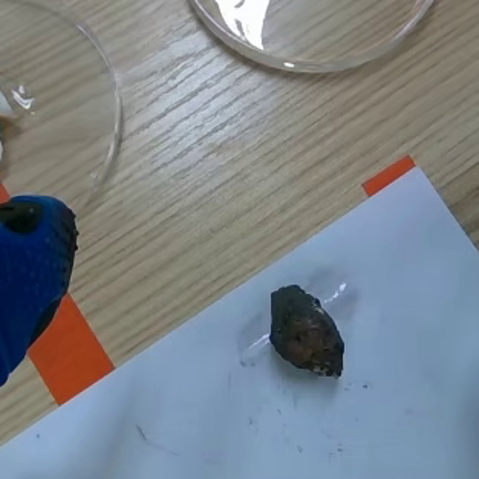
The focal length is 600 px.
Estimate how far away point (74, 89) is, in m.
0.201
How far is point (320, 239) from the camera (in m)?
0.192
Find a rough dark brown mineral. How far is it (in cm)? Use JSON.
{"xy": [303, 337], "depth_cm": 17.5}
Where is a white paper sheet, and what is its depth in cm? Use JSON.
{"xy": [456, 456], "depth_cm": 18.0}
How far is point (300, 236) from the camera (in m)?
0.193
